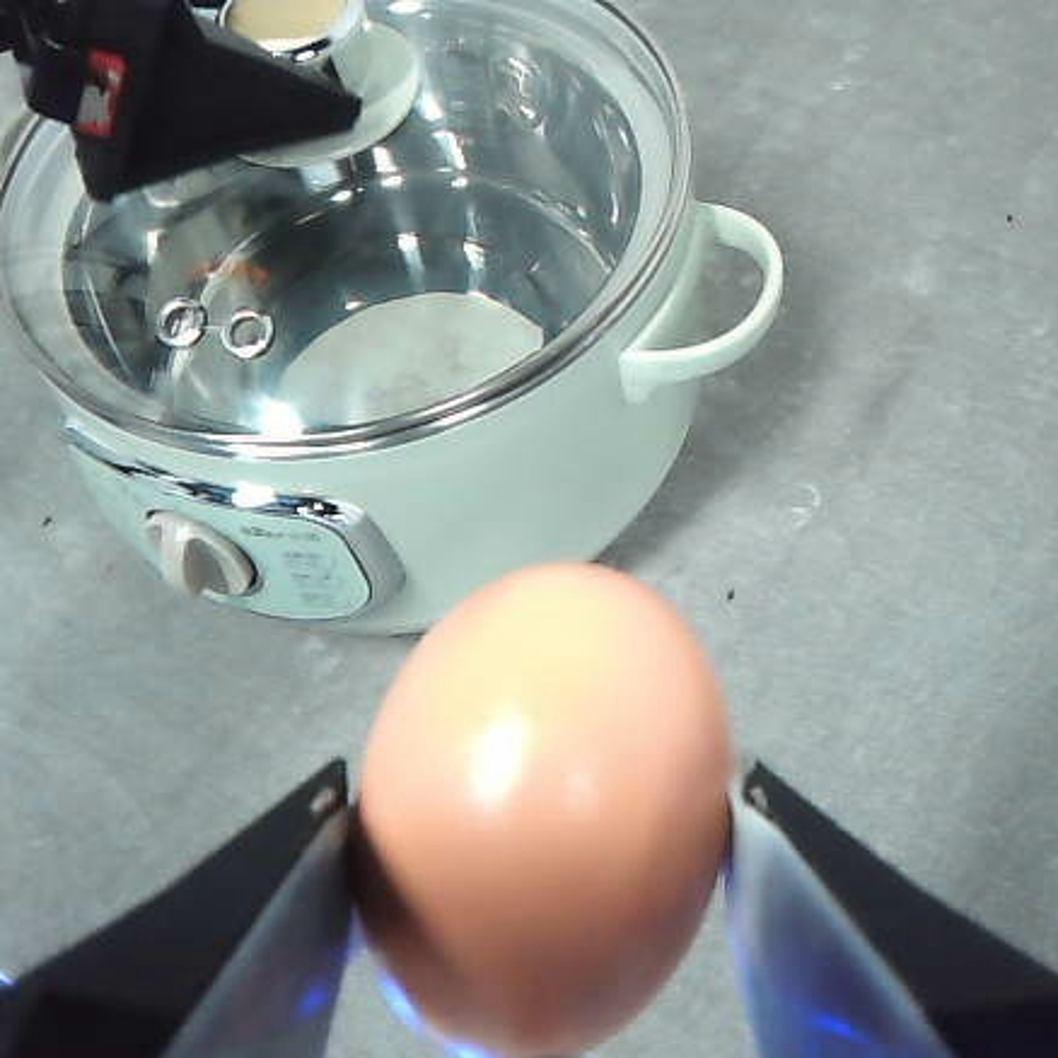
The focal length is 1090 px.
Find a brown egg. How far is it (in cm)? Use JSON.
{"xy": [539, 844], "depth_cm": 10.4}
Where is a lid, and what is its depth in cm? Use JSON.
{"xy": [518, 170], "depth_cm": 45.2}
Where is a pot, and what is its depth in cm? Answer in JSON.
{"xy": [373, 380], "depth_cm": 47.7}
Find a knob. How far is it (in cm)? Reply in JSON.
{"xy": [196, 556], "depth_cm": 35.8}
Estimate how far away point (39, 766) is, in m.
0.425
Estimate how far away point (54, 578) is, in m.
0.467
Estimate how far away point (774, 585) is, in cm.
43.3
